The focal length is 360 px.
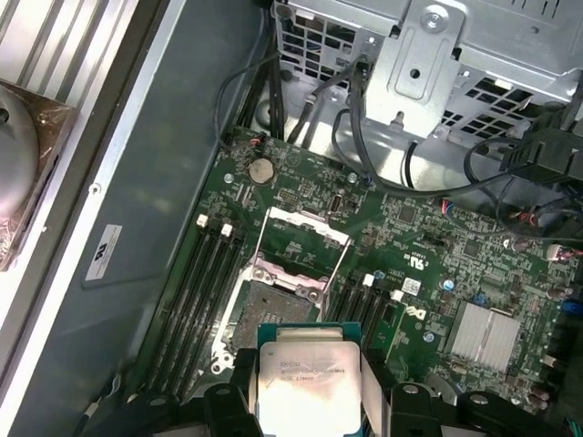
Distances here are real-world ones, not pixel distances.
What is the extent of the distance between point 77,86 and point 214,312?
24.2cm

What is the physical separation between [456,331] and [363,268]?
85 mm

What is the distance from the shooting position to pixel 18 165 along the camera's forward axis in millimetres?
295

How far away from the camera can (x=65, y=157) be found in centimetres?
32.2

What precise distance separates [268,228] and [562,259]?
238 mm

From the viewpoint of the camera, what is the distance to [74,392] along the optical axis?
0.214 metres

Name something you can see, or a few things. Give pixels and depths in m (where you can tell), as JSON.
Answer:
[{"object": "cpu cover", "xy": [306, 221]}, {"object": "grey perforated metal drive cage", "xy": [455, 55], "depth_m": 0.223}, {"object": "green motherboard", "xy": [410, 237], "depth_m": 0.291}]

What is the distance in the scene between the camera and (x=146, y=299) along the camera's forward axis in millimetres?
268

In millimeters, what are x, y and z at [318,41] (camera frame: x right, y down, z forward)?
(20, -128, 253)

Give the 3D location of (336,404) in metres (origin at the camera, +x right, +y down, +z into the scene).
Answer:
(0.020, 0.076, 0.150)

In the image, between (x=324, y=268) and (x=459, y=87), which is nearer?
(x=459, y=87)

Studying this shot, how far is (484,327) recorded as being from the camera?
27.4 centimetres

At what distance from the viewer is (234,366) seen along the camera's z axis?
134 mm

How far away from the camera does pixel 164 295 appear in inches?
11.42

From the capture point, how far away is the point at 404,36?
0.218m

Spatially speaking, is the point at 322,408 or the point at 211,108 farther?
the point at 211,108

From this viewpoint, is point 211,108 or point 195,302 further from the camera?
point 195,302

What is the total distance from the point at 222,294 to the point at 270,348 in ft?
0.473
